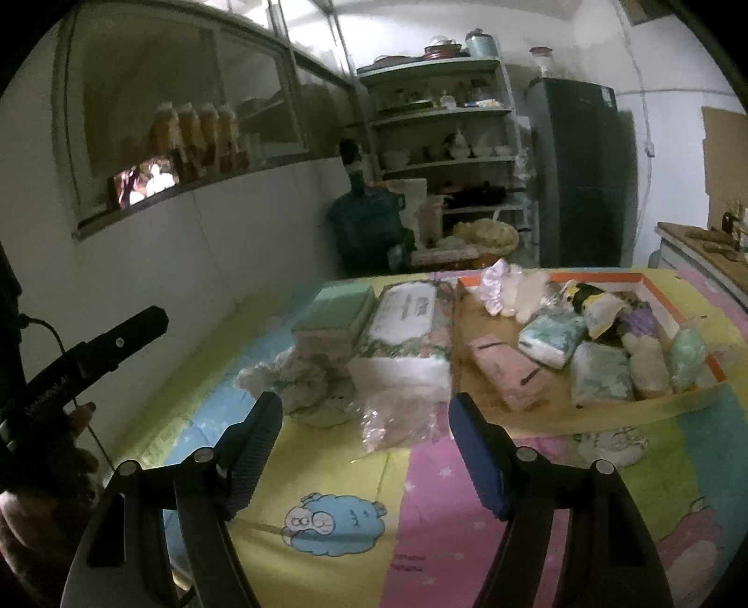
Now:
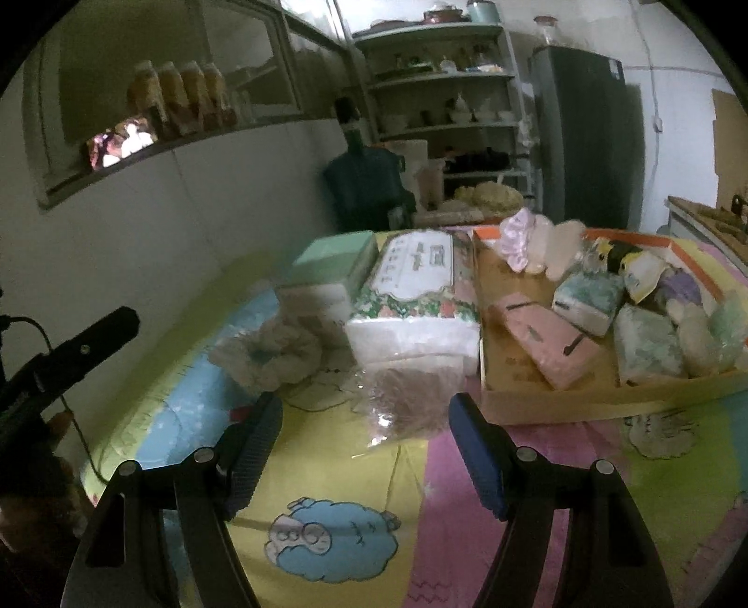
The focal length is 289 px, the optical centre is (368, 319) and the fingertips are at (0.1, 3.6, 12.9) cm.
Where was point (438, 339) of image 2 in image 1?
[418, 374]
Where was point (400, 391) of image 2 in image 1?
[388, 413]
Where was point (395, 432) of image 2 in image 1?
[384, 443]
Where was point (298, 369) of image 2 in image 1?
[309, 395]
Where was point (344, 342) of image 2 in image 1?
[347, 375]
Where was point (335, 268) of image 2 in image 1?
[341, 316]
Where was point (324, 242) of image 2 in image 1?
[330, 290]
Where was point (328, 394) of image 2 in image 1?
[333, 415]
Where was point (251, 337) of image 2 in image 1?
[269, 369]
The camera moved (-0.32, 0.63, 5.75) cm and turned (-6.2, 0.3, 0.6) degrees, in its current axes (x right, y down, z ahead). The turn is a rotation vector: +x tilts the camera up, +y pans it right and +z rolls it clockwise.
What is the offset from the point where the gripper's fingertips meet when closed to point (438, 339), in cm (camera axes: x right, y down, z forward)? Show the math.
Match in image 1: (418, 374)
Lens distortion: small
With the camera's turn undone = (418, 374) rotated by (6.2, -0.3, -0.6) degrees = (416, 342)
Disparity in x = 416 − 438 = -22 px
Pixels from centre = 416 − 368 = 48 px
Depth = (focal length × move right − pixels from centre × move ahead) ÷ disparity = (289 × (-0.32) − 48 × 5.75) ÷ (-22) = (-92.48 − 276) ÷ (-22) = -368.48 ÷ (-22) = 16.7 cm
Right of the camera ≈ 4.2 cm
Down from the camera ≈ 1.2 cm
From the fingertips = (right, down, depth) − fingertips = (4.2, 1.2, 16.7) − (0.1, 3.6, 12.9) = (4.1, -2.4, 3.8) cm
Would the fingertips close on that exact spot? no
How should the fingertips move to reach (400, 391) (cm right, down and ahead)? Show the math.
Match in image 1: (388, 413)
Lens distortion: small
With the camera's turn undone = (388, 413) rotated by (6.2, -0.3, -0.6) degrees = (387, 379)
Disparity in x = 387 − 400 = -13 px
Pixels from centre = 387 − 368 = 19 px
Depth = (focal length × move right − pixels from centre × move ahead) ÷ disparity = (289 × (-0.32) − 19 × 5.75) ÷ (-13) = (-92.48 − 109.25) ÷ (-13) = -201.73 ÷ (-13) = 15.5 cm
Right of the camera ≈ 1.8 cm
Down from the camera ≈ 4.0 cm
From the fingertips = (right, down, depth) − fingertips = (1.8, 4.0, 15.5) − (0.1, 3.6, 12.9) = (1.7, 0.4, 2.6) cm
Would the fingertips close on that exact spot? no
